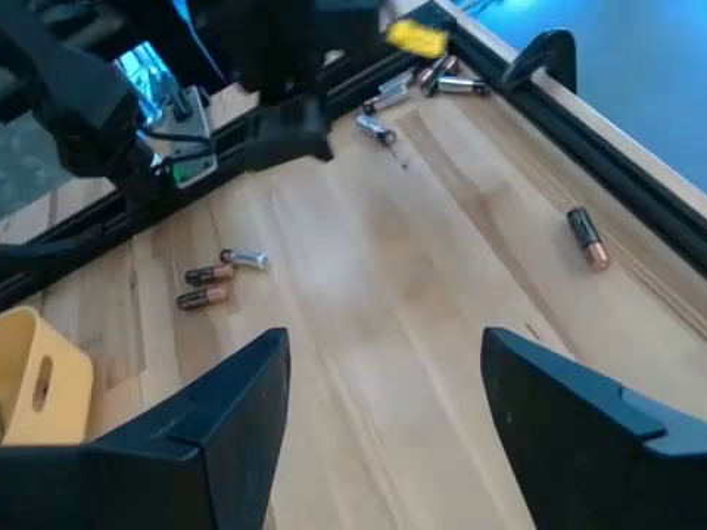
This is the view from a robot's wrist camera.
Is point (647, 256) less than 50 cm from the camera? Write 1 for yes and 0 for no. -> 1
Is point (396, 259) less than 20 cm out from the lens? Write 1 for yes and 0 for no. -> 0
Is distance camera to point (259, 476) smaller than 20 cm? Write 1 for yes and 0 for no. -> 1
How far is point (112, 337) from where the picture was taken, in cm? Use a full sentence. -> From the lens, point (112, 337) is about 46.1 cm away.
Estimate how far from the lens point (495, 504) is. In cm, please. Use a full sentence. -> The distance from the camera to point (495, 504) is 27.6 cm.
Please compute the straight-line distance between point (259, 476) and point (396, 259). In cm, please. Use a full sentence. -> Going straight from point (259, 476) to point (396, 259) covers 32.0 cm.
What distance is point (133, 339) from the camera at, in cm? Use a full sentence. -> The z-distance from the camera to point (133, 339) is 45.0 cm.
